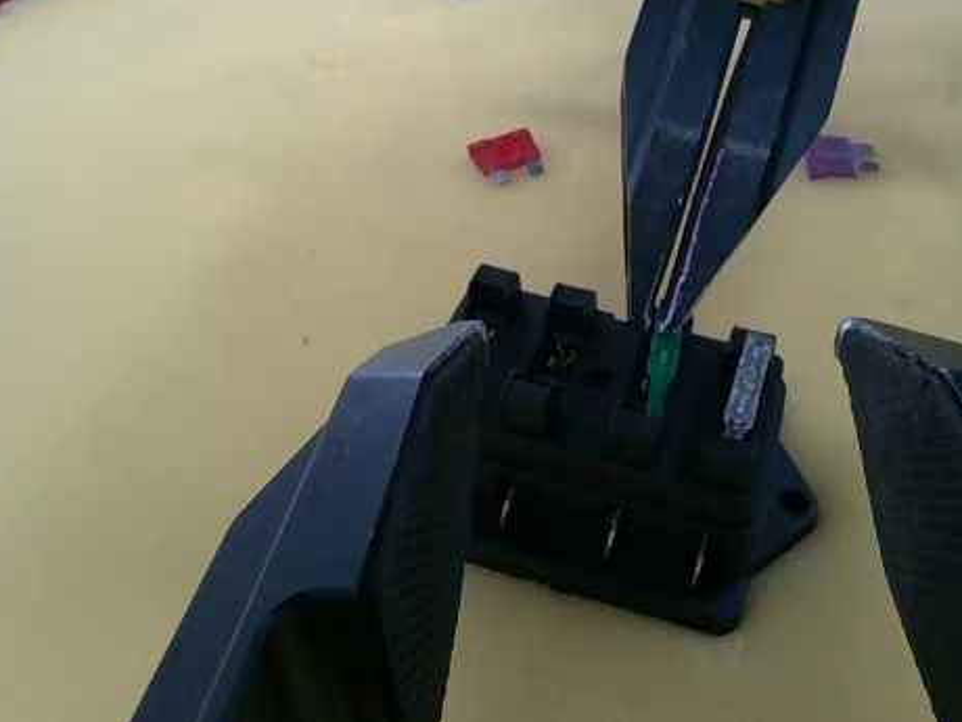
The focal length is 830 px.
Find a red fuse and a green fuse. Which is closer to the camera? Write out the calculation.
Red fuse: pixel (511, 151), depth ≈ 23.9 cm
Green fuse: pixel (663, 354), depth ≈ 13.4 cm
Comparison: 13.4 < 23.9
Answer: green fuse
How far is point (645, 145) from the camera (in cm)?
13.1
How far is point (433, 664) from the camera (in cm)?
7.2
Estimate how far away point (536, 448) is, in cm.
13.2
